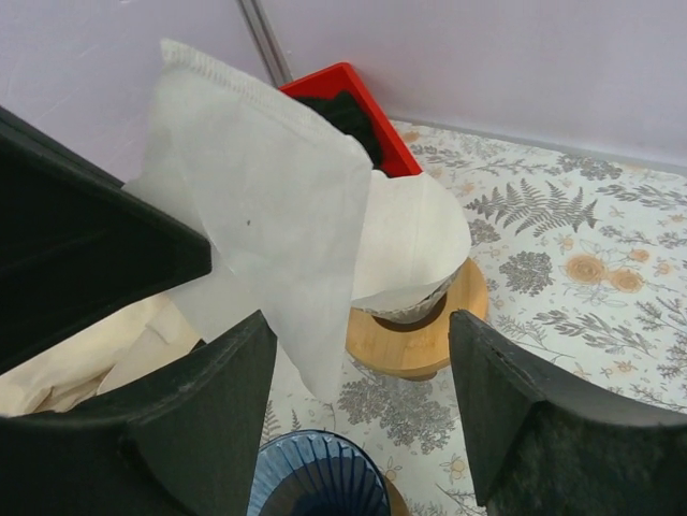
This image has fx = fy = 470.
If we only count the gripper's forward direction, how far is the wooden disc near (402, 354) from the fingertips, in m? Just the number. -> 0.079
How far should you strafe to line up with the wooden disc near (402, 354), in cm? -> right: 2.7
